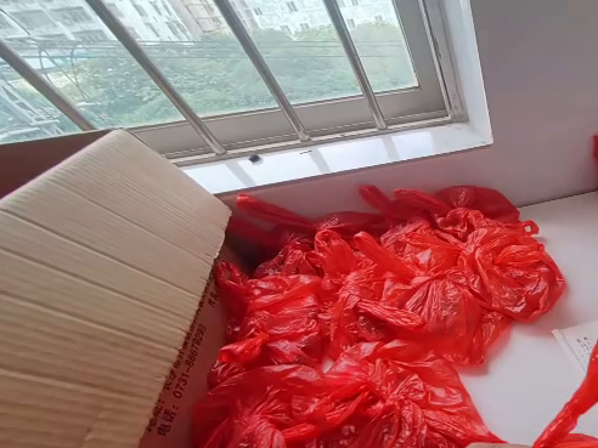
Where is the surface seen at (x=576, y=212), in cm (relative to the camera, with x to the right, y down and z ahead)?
(42.7, -4.0, 54.4)

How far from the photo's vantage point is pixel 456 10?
522mm

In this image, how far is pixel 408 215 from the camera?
2.024ft

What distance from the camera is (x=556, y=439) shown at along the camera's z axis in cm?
15.2

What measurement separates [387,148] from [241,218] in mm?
291

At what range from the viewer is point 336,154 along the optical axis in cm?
75.6

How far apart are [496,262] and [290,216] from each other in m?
0.328

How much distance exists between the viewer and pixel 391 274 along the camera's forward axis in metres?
0.509

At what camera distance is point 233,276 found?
58.8 centimetres

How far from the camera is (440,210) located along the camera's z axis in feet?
1.895

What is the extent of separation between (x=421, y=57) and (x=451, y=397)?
693mm

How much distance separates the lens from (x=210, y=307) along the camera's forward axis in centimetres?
54.4

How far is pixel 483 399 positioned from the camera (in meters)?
0.375

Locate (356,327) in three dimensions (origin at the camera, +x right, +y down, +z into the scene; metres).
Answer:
(0.053, 0.154, 0.460)

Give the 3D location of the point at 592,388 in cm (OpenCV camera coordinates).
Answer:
(12.8, 10.7, 14.2)
